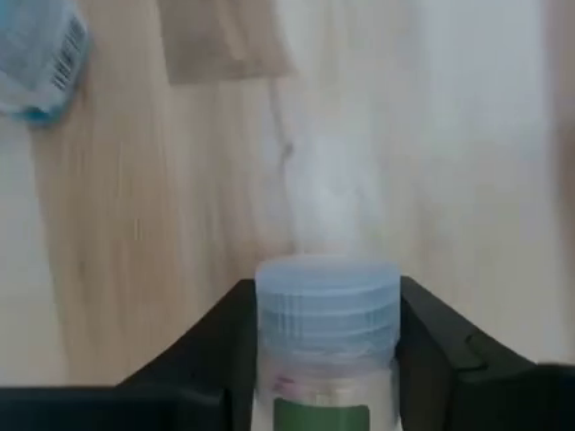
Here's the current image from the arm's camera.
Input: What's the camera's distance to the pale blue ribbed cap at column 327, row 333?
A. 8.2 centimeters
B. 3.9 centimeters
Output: A. 8.2 centimeters
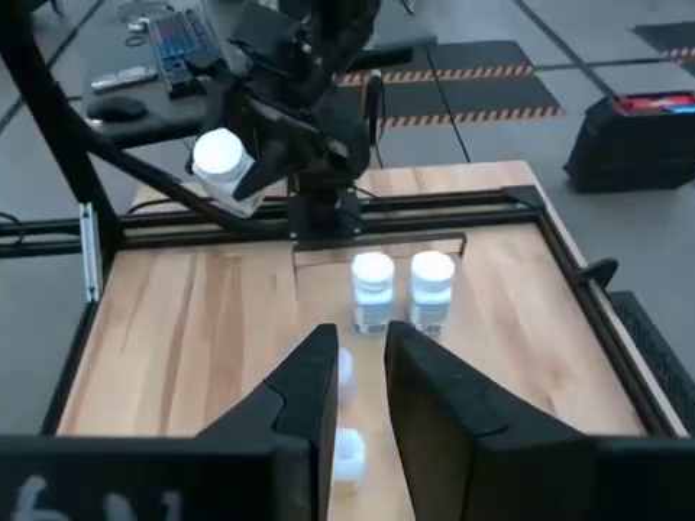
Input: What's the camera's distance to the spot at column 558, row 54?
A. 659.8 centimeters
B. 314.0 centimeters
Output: B. 314.0 centimeters
